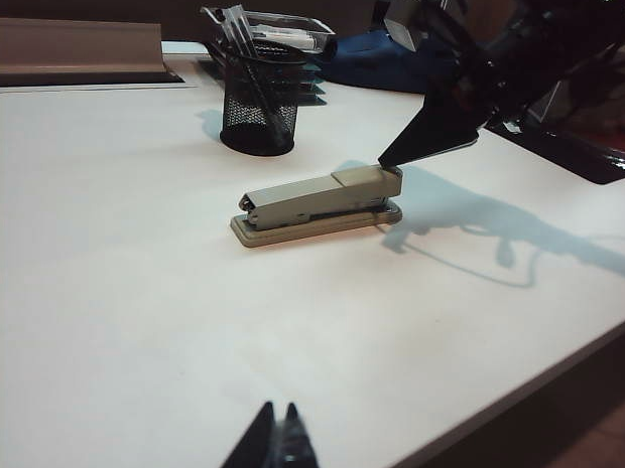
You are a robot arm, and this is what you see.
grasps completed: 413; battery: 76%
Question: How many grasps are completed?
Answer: 413 grasps have been completed.

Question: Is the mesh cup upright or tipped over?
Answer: Upright.

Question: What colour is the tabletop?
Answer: The tabletop is white.

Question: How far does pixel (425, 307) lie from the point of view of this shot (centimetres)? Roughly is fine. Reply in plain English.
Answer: About 33 centimeters from the camera.

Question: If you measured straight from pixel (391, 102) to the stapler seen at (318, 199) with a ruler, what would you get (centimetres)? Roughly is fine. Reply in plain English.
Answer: That's roughly 41 centimeters.

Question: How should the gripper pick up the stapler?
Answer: Grip it across its narrow sides.

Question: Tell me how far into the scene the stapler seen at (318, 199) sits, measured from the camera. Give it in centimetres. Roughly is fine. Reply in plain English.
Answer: That's 37 centimeters.

